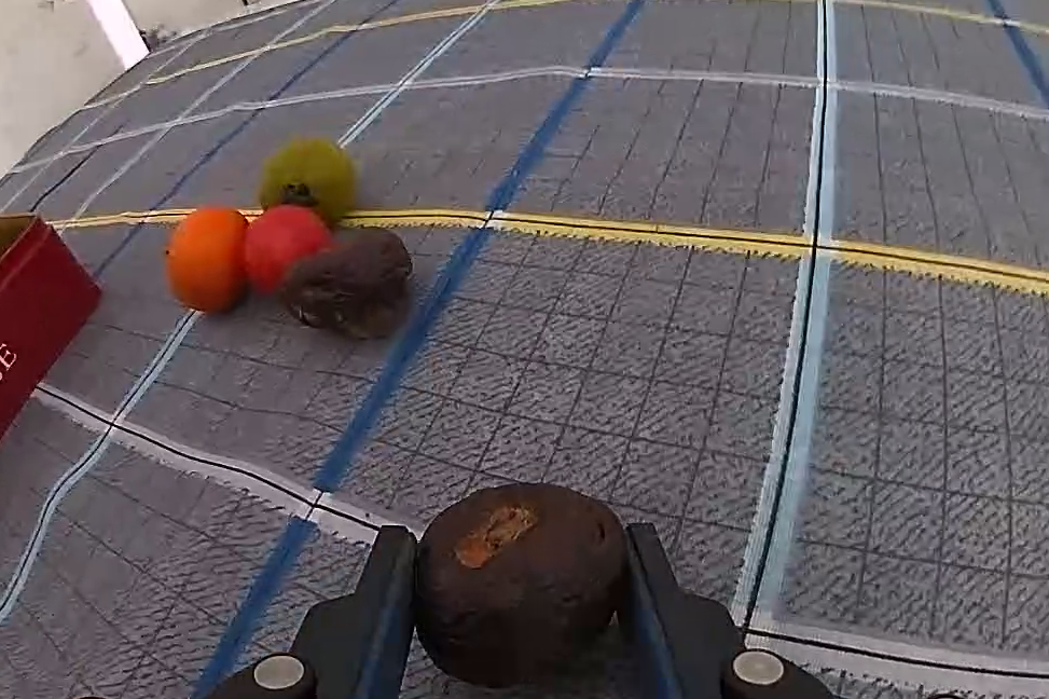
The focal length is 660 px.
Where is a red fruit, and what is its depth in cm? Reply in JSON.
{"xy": [289, 233], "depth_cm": 19.7}
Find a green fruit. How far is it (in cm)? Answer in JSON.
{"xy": [313, 175], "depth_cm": 21.6}
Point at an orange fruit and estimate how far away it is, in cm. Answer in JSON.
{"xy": [205, 252], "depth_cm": 19.8}
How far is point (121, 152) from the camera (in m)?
0.402
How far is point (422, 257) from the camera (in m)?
0.208
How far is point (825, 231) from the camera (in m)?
0.172
